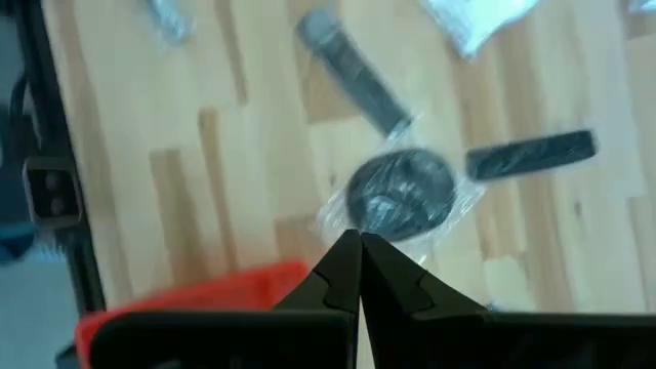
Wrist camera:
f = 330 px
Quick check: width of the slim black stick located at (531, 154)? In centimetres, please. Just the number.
2.9
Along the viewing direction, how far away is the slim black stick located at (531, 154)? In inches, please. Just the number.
11.9
